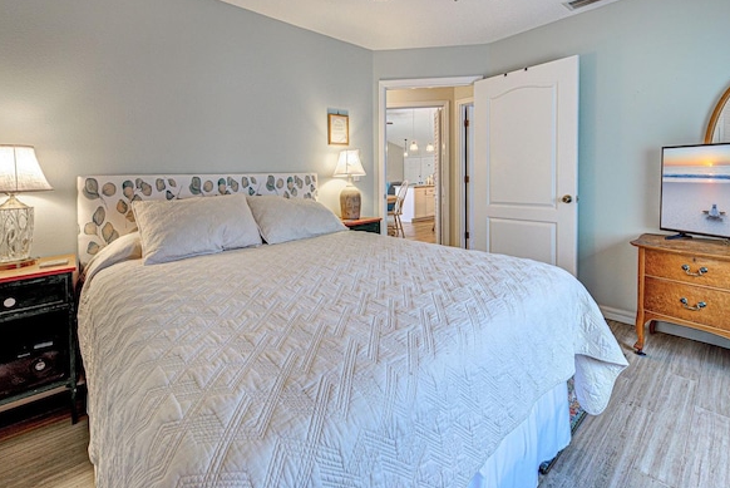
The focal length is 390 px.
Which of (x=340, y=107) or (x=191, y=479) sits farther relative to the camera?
(x=340, y=107)

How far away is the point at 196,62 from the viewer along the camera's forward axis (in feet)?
9.10

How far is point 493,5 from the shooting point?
3.03 meters

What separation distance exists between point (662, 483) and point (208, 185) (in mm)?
2952

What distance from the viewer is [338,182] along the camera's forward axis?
3.82m

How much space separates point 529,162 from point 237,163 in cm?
251

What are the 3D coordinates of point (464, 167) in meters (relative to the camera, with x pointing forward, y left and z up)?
(5.37, -1.37, 1.05)

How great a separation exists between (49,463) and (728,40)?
176 inches

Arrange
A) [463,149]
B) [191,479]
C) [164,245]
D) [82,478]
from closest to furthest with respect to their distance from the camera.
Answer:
1. [191,479]
2. [82,478]
3. [164,245]
4. [463,149]

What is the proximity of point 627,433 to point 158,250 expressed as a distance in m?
2.45

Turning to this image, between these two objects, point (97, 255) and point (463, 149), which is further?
point (463, 149)

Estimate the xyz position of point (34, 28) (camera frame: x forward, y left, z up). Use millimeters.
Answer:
(2141, 1809, 1181)

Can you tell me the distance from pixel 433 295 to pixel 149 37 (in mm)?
2549

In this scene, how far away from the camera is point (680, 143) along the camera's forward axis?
2776 mm

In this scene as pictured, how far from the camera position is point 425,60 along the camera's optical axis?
12.9 ft

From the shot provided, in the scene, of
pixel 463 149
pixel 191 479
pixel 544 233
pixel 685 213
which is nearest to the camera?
pixel 191 479

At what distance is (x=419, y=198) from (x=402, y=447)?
943 centimetres

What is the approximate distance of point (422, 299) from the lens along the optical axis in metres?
1.31

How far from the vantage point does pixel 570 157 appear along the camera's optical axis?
3.23m

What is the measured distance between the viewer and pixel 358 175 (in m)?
3.67

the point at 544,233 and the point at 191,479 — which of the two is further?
the point at 544,233

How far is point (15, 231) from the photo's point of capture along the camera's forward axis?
199cm

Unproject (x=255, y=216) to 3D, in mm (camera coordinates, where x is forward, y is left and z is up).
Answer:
(2578, 723, 182)
